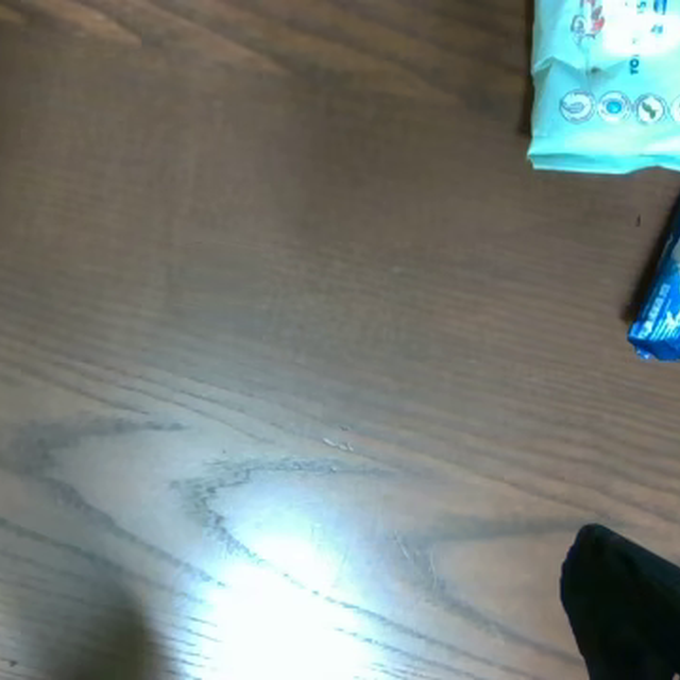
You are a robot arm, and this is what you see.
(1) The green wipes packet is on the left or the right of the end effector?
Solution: right
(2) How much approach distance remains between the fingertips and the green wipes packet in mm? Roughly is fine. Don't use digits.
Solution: two hundred nineteen millimetres
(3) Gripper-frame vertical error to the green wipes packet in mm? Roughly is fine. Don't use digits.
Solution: up seventy millimetres
